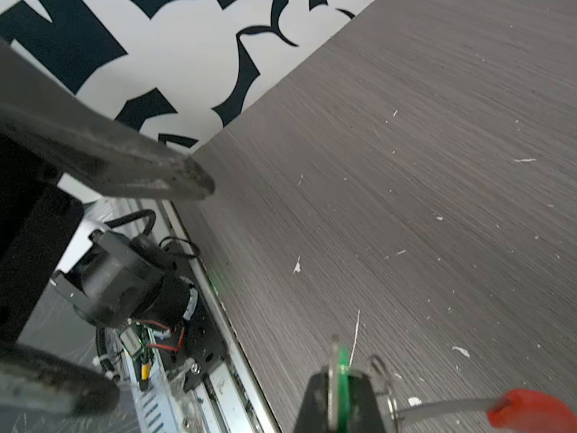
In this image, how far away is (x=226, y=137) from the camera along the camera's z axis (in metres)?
0.681

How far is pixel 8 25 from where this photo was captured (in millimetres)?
542

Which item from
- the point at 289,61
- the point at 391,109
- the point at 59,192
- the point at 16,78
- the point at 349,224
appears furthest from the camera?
the point at 289,61

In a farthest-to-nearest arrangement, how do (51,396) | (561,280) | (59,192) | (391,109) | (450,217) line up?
(391,109) → (450,217) → (561,280) → (59,192) → (51,396)

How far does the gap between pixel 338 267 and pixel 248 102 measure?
1.431 feet

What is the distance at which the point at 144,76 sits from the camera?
26.01 inches

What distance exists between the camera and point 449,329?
14.57 inches

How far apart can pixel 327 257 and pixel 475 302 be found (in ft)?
0.567

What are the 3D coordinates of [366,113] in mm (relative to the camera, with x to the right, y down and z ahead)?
(118, -145, 561)

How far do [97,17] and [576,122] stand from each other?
66.0 cm

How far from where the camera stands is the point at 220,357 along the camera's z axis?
18.36 inches

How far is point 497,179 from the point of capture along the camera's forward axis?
417 mm

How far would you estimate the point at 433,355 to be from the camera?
0.367 meters

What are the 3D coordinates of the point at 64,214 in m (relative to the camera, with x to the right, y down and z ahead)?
(-0.085, -0.002, 0.164)

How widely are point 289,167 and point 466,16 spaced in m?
0.370

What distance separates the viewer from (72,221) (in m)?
0.167

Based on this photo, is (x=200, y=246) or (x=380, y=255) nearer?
(x=380, y=255)

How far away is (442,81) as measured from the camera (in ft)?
1.724

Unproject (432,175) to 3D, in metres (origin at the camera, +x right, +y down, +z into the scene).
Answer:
(0.178, -0.047, 0.458)

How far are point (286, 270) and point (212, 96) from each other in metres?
0.392

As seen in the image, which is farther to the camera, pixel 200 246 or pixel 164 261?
pixel 200 246

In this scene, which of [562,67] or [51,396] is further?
[562,67]

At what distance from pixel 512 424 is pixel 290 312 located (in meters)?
0.237
